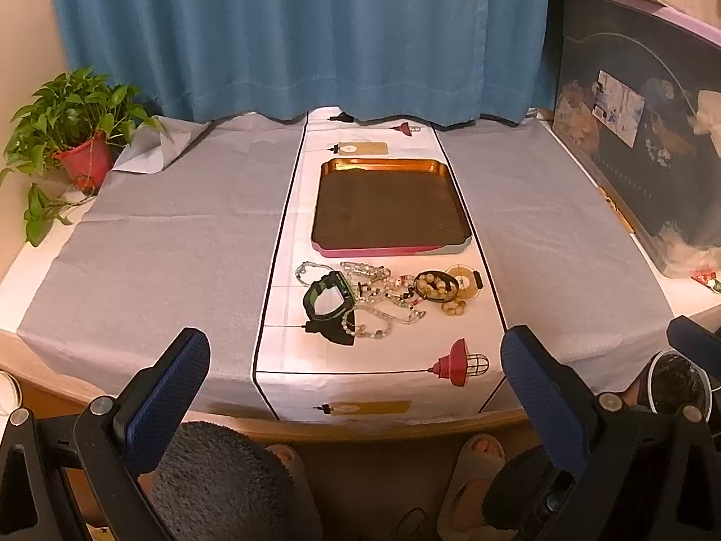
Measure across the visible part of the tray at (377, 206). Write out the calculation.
Physical size ≈ 26.0 cm
Edge pixels: (315, 207), (464, 207)
Apparent size = 464 − 315 = 149 px
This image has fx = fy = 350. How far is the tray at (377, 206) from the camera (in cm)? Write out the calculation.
Depth = focal length × physical size / apparent size = 350 × 26.0 / 149 = 61.1 cm
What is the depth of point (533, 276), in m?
0.47
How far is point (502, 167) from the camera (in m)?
0.69
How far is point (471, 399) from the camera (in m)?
0.42
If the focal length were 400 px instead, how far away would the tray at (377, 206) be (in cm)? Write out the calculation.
Depth = focal length × physical size / apparent size = 400 × 26.0 / 149 = 69.8 cm
